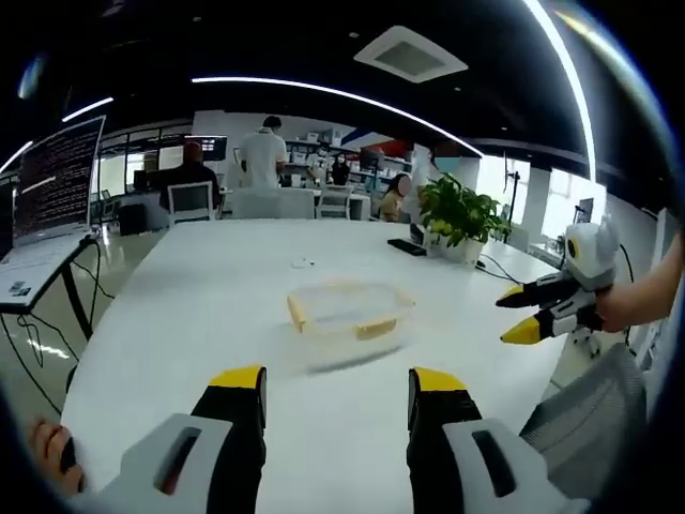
Q: depth check: the large white oval desk seen at (193, 321) beyond the spot at (370, 140)? Write 1 for yes and 0 for no.
A: 0
Q: how far behind the green potted plant seen at (461, 212), depth-wise, is the stand seen at (518, 177)? (in m) Tell me briefly.
A: My estimate is 0.92 meters.
Q: What's the as-the-crow-flies distance from the green potted plant seen at (461, 212) to the stand seen at (518, 177)? (in m) Tell me briefly.
A: They're about 1.82 meters apart.
Q: How far off is the spot at (294, 161) from whoever took this picture? (in m) Tell me briefly.
A: Close to 5.27 meters.
Q: What distance is the spot at (397, 152) from the camera at? (in m) Tell me briefly.
A: It's roughly 6.03 meters from the lens.
